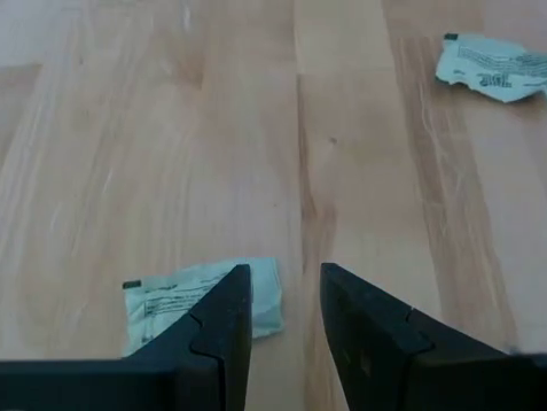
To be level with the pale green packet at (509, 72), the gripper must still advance 7.9 cm.
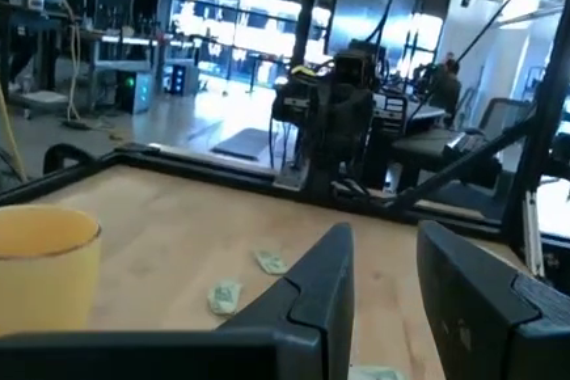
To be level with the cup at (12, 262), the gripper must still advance 12.2 cm.
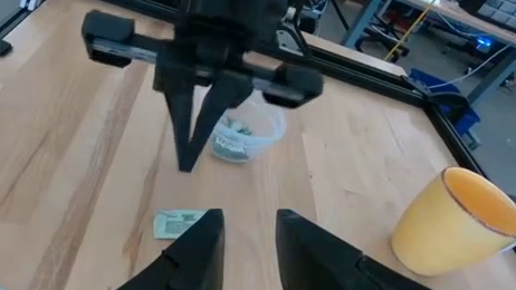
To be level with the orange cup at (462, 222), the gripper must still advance 19.4 cm.
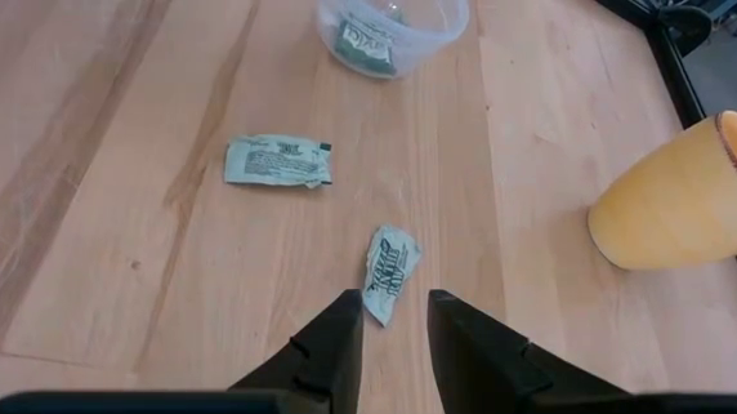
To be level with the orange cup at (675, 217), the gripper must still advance 15.3 cm.
